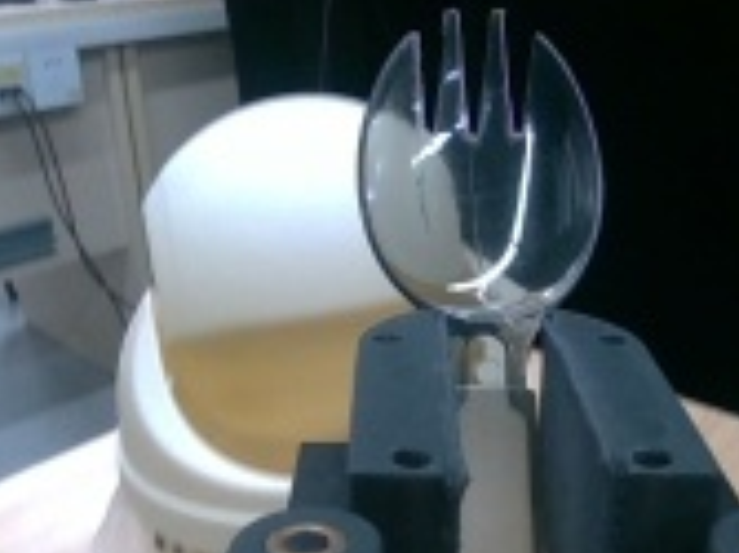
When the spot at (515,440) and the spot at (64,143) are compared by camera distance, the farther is the spot at (64,143).
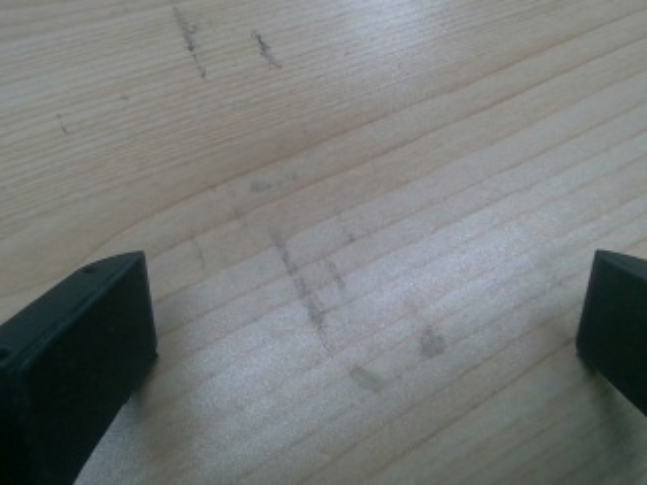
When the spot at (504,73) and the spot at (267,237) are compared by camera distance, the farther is the spot at (504,73).
